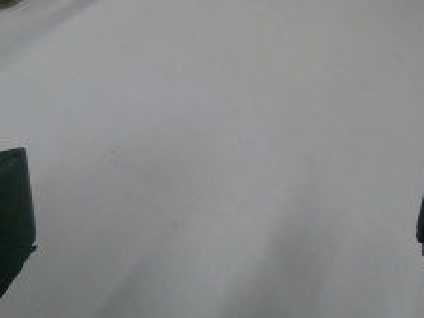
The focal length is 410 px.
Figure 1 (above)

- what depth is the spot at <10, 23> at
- 194mm
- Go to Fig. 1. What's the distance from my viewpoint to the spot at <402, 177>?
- 177mm
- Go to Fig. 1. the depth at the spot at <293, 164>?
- 171mm
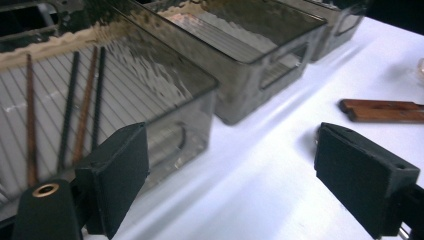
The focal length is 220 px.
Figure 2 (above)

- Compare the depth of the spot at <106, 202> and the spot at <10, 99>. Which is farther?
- the spot at <10, 99>
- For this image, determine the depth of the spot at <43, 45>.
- 279mm
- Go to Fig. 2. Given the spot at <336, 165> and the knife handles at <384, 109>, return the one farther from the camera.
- the knife handles at <384, 109>
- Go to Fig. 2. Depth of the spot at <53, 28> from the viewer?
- 278mm
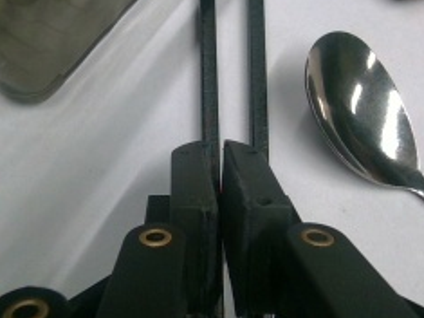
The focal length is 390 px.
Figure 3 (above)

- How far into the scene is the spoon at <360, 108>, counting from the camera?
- 116mm
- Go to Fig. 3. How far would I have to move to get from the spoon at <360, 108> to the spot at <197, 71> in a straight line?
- 52mm
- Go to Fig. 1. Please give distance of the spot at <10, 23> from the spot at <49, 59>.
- 34mm
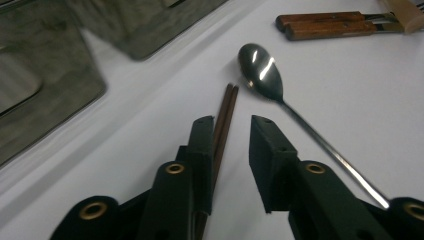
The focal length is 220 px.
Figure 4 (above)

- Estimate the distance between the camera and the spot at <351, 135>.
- 160mm
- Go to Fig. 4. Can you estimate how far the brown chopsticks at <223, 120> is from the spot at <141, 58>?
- 88mm
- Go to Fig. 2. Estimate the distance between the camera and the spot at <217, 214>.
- 168mm
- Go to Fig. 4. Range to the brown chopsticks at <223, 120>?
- 157mm
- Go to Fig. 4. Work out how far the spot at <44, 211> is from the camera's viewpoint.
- 118mm
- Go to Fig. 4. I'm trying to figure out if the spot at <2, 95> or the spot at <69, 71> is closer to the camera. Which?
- the spot at <2, 95>
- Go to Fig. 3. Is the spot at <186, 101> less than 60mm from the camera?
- no
